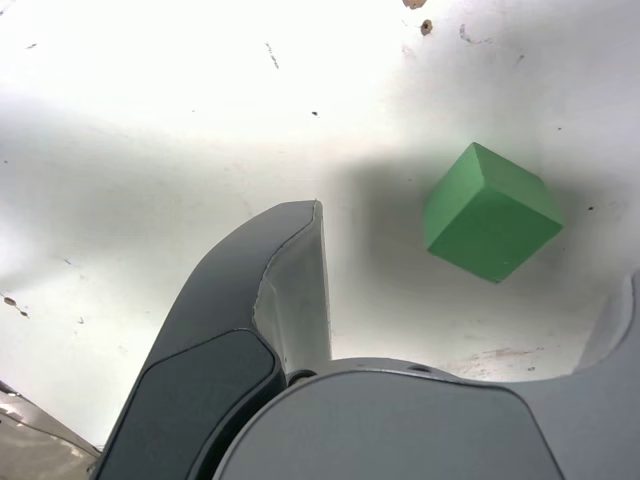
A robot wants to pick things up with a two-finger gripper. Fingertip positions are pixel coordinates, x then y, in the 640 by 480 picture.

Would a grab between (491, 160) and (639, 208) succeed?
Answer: No

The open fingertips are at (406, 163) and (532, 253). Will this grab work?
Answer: Yes

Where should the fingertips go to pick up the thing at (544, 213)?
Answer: [[422, 246], [562, 150]]

